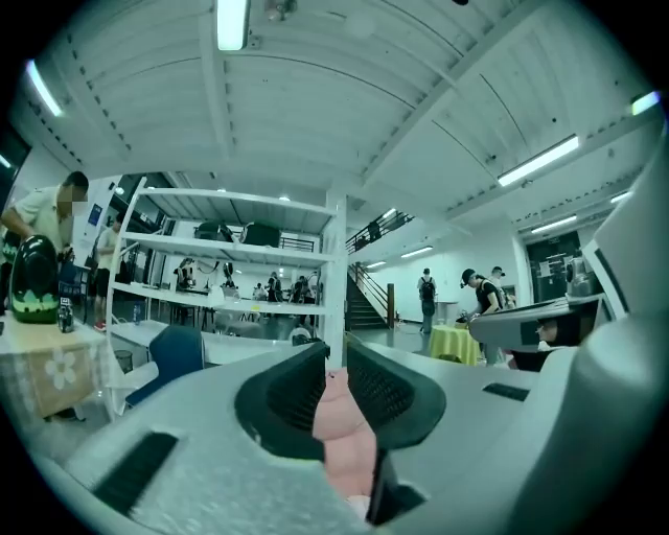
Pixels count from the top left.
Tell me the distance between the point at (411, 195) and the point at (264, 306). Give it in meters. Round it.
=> Approx. 2.8m
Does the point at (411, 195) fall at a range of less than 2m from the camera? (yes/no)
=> No
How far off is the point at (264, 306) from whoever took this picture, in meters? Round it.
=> Approx. 1.0m
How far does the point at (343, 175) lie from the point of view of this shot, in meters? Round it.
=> Approx. 2.1m
